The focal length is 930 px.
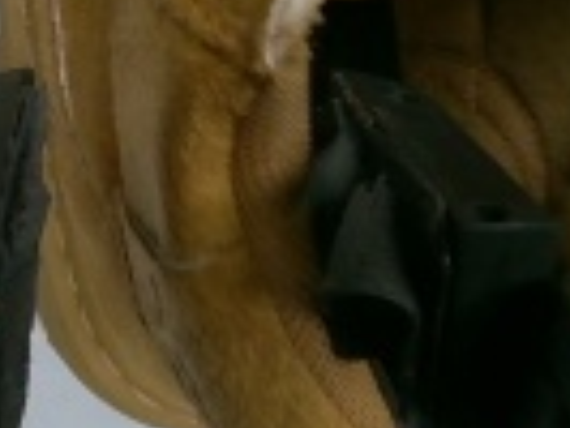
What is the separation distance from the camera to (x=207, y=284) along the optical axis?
0.109 metres

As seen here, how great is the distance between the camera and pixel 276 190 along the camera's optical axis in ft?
0.313

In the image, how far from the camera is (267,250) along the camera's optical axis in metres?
0.096

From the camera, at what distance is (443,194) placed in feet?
0.275

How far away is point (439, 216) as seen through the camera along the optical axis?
0.083 meters

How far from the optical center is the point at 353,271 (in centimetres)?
8.9

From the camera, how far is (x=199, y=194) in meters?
0.110

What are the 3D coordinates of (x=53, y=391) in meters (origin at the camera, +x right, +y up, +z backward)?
(-0.103, -0.079, -0.414)

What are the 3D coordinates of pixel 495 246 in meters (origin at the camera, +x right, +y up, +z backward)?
(0.016, -0.002, -0.080)

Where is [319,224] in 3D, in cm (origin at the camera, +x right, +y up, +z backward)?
(0.3, -0.1, -9.6)

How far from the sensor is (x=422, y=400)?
0.087 meters

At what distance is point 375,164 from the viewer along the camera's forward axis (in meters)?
0.095
